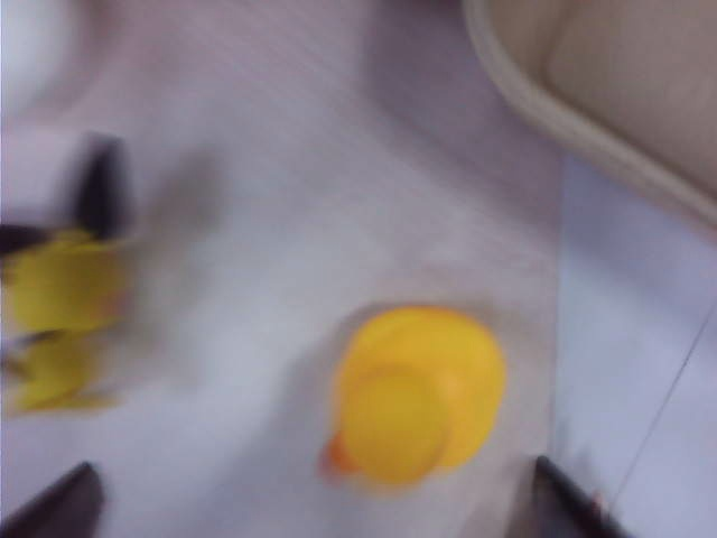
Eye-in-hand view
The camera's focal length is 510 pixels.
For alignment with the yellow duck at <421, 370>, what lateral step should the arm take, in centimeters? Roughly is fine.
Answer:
About 2 centimeters right, I think.
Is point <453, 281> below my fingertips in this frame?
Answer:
No.
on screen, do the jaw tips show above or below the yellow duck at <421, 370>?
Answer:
The jaw tips appear below the yellow duck at <421, 370> in the photo.
